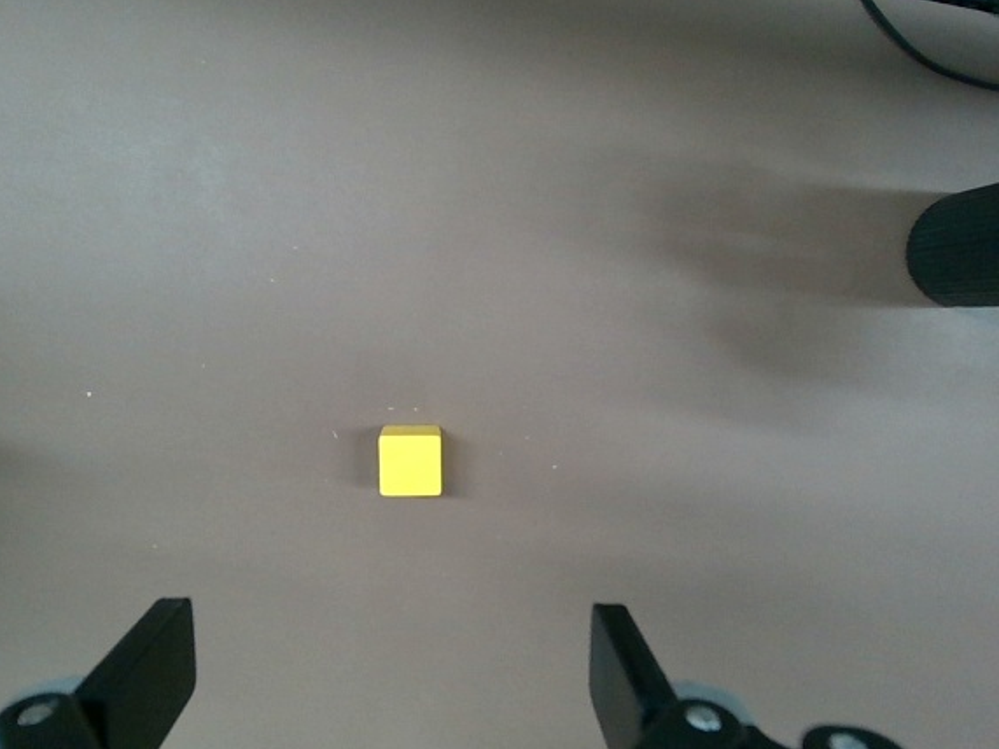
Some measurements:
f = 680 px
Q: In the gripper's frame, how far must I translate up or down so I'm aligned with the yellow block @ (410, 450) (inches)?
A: It's 2 in down in the gripper's frame.
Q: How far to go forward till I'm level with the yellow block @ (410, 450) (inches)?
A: Looks like 15 in.
